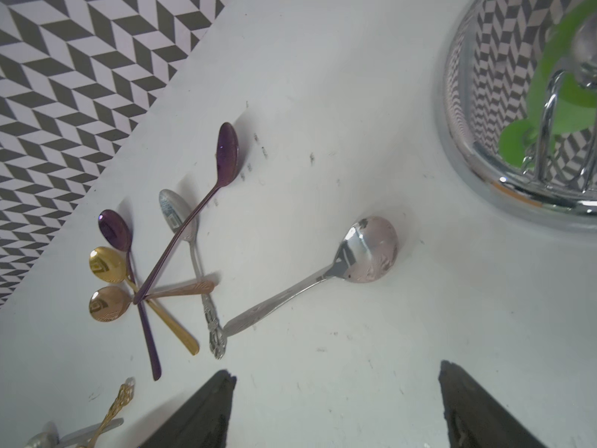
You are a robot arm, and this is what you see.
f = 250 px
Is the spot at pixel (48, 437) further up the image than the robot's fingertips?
no

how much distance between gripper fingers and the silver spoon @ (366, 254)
around 3.3 in

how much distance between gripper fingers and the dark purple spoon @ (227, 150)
around 8.2 in

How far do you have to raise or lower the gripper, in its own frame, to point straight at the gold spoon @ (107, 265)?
down 3.1 in

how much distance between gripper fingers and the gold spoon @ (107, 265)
around 13.0 in

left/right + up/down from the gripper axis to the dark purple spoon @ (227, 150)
left 3.6 in, then up 1.9 in

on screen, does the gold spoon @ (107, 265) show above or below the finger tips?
above

